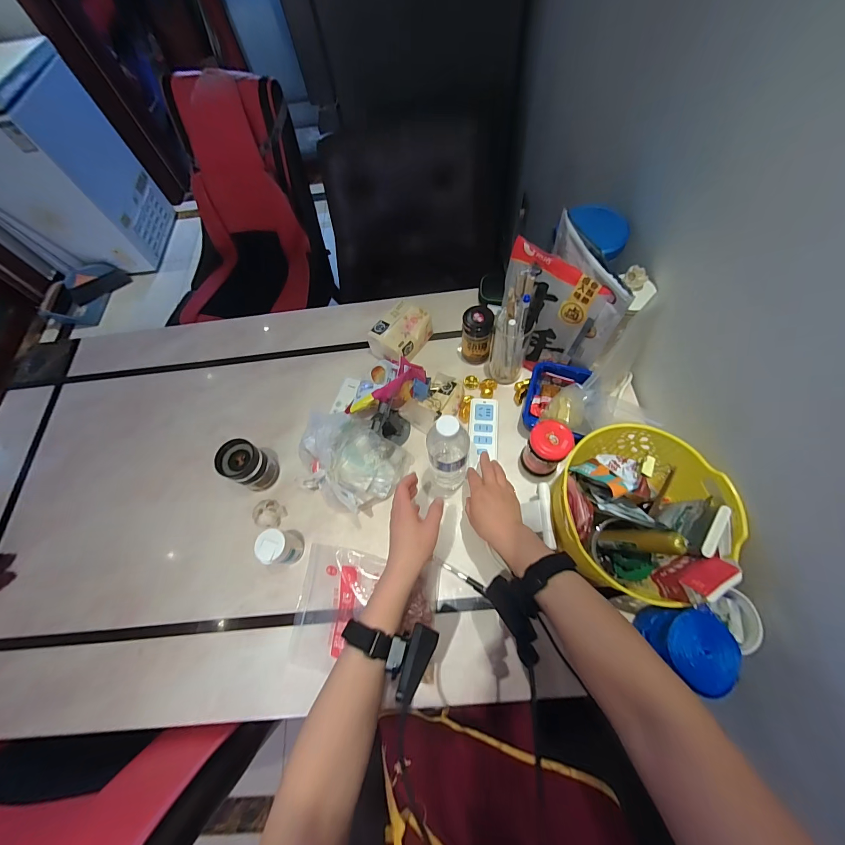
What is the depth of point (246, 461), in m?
0.630
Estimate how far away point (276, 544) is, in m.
0.574
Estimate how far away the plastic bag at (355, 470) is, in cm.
65.4
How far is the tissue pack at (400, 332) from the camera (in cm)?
76.1
